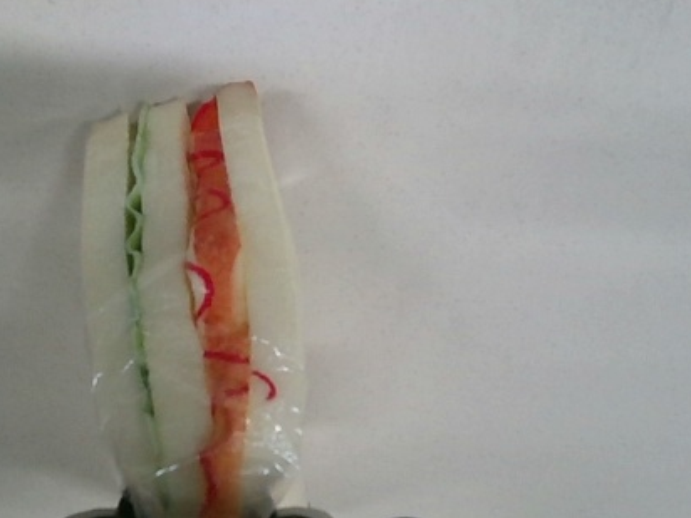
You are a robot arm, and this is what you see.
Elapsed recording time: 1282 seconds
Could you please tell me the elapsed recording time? The elapsed recording time is 1282 seconds.
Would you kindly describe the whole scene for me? A sandwich in clear wrapping stands out against a plain, pale surface, with layers of white bread around a green filling and an orange-red filling. Dark gripper tips can be seen at the bottom edge near the sandwich. The rest of the view is empty.
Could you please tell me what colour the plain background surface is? The background surface is a pale greyish white.
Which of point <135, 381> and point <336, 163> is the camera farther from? point <336, 163>
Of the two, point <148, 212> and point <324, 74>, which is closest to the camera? point <148, 212>
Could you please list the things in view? Wrapped sandwich, dark gripper tips, pale surface.
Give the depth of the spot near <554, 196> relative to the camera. 0.226 m
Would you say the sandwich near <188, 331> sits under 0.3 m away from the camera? yep
